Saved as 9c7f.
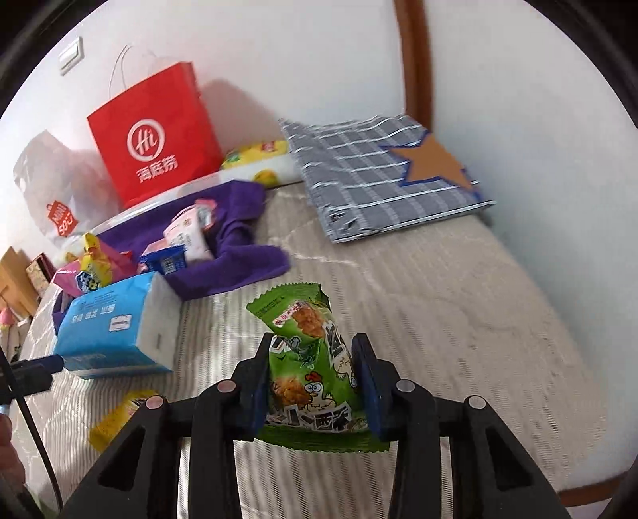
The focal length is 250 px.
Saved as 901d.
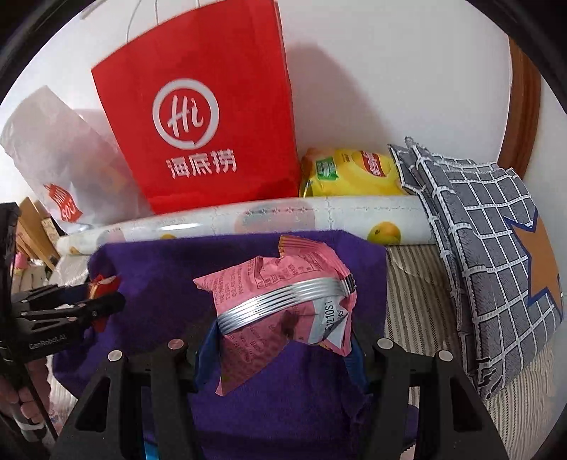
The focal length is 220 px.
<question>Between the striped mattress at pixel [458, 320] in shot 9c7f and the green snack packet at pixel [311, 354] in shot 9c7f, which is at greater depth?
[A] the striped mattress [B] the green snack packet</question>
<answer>[A] the striped mattress</answer>
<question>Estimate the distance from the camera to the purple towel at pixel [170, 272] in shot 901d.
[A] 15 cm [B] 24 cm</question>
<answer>[B] 24 cm</answer>
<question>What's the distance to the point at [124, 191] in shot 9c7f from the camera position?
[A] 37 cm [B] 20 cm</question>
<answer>[A] 37 cm</answer>
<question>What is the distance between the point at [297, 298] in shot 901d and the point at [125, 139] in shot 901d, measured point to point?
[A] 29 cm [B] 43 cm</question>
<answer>[A] 29 cm</answer>
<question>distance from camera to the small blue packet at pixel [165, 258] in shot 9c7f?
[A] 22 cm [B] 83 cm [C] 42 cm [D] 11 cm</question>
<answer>[A] 22 cm</answer>
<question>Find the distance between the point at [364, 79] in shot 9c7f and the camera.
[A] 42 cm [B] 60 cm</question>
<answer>[A] 42 cm</answer>
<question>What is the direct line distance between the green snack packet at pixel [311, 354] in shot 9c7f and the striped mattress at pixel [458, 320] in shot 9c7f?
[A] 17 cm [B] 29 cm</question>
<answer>[A] 17 cm</answer>
